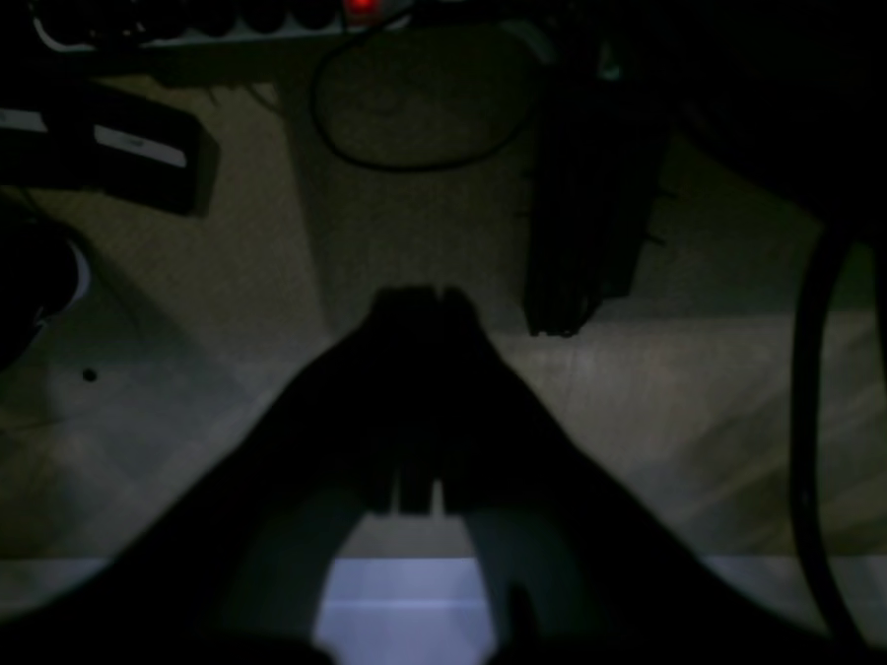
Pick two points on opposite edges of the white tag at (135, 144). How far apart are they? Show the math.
Real size ≈ 9.6 cm
Opposite edges: (95, 133), (185, 159)
Size in pixels = √((185 - 95)² + (159 - 133)²) = 94 px
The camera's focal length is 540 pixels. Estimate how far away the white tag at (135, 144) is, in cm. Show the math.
Distance from the camera = focal length × real size / size in pixels = 540 × 9.6 / 94 = 55.1 cm
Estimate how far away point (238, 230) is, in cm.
64.7
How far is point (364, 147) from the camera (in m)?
0.58
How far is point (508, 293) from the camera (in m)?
0.68
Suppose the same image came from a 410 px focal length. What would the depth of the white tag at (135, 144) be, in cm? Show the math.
Distance from the camera = focal length × real size / size in pixels = 410 × 9.6 / 94 = 41.9 cm
